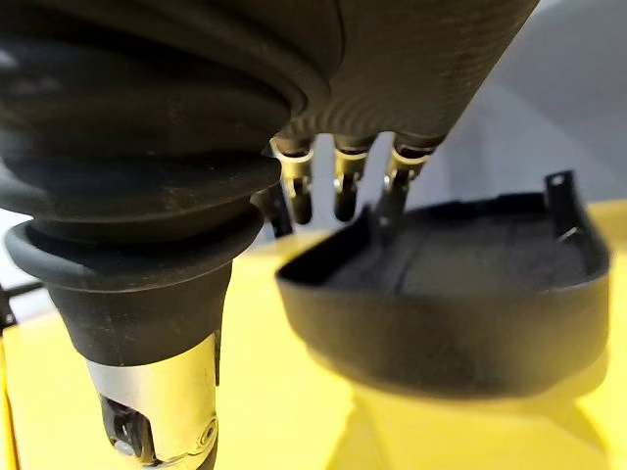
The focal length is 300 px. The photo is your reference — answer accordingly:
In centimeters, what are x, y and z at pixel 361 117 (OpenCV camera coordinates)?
(1.6, -3.6, 8.3)

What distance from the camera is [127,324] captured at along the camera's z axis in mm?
69

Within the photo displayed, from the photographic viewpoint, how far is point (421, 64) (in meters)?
0.060

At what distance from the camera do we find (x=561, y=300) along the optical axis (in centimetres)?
11.3

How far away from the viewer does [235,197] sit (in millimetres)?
61

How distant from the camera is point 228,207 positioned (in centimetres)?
6.6

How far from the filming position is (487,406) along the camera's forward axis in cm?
11.6

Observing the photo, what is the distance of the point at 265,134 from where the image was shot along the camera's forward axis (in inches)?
2.52

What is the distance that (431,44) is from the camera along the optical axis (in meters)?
0.055

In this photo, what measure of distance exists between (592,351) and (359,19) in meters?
0.152

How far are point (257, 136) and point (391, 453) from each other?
116 mm

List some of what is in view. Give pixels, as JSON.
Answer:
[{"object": "mid-shelf housing", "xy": [461, 295]}]

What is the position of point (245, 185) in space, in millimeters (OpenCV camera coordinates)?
(-13, -13, 62)

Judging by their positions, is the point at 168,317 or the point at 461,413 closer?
the point at 168,317

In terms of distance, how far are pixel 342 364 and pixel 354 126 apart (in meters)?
0.111

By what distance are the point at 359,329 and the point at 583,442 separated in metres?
0.081

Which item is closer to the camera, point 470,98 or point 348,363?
point 470,98

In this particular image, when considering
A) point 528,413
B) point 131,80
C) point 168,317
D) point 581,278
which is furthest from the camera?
point 581,278
